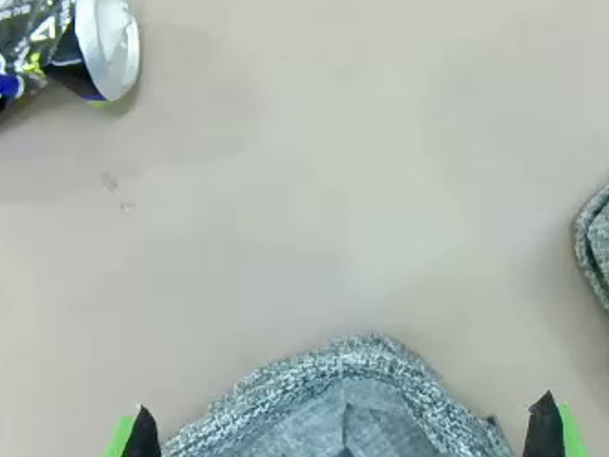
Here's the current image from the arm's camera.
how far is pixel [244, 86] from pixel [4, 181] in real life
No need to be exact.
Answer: The estimated distance from pixel [244, 86] to pixel [4, 181] is 114 millimeters.
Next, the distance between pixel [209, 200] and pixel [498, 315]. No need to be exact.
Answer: From pixel [209, 200] to pixel [498, 315] it is 117 millimeters.
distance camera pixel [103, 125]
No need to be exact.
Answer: The distance between the lens and pixel [103, 125] is 266 millimeters.
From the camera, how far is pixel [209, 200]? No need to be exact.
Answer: Measured from the camera, pixel [209, 200] is 254 millimeters away.
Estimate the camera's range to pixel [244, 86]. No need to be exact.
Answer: Pixel [244, 86] appears at a camera distance of 258 millimeters.
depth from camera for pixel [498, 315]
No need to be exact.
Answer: The camera is separated from pixel [498, 315] by 230 millimeters.
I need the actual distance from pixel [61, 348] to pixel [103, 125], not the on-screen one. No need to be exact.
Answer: Taking depth into account, pixel [61, 348] and pixel [103, 125] are 94 millimeters apart.
